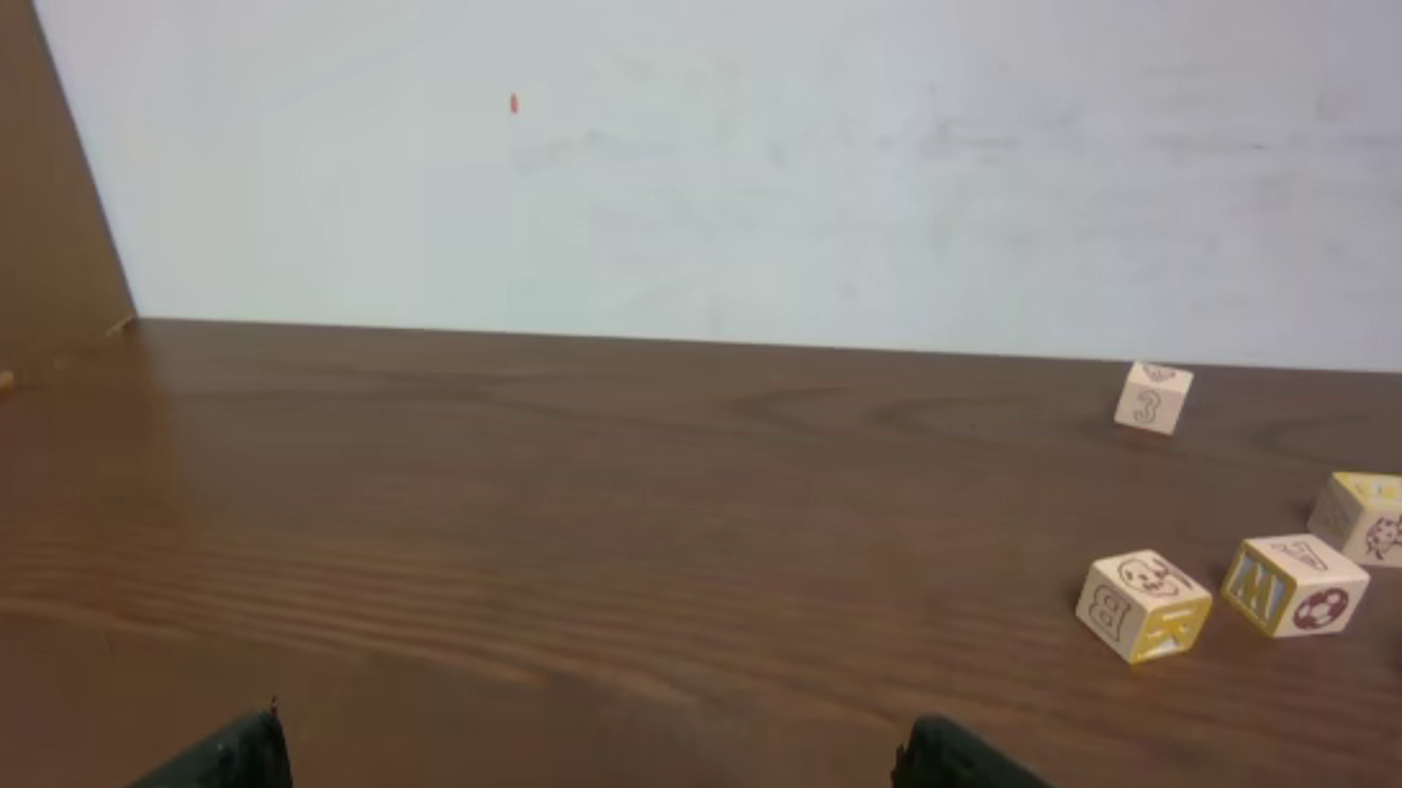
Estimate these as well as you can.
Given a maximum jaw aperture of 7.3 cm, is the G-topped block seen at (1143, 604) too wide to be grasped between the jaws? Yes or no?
no
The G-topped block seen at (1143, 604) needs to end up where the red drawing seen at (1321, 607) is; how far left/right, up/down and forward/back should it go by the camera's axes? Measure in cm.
right: 7.8, down: 0.3 and forward: 1.2
